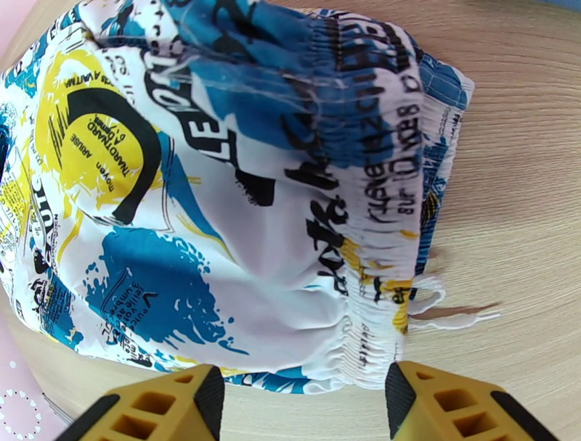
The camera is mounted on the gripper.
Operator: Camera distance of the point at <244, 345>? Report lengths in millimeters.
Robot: 138 mm
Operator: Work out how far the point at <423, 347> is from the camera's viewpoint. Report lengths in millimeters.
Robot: 145 mm
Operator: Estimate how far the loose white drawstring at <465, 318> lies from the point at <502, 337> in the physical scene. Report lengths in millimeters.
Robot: 30 mm
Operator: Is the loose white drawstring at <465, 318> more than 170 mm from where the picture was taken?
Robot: Nope
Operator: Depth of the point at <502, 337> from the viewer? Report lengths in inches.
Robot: 5.2 in
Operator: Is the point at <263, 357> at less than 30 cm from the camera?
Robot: Yep
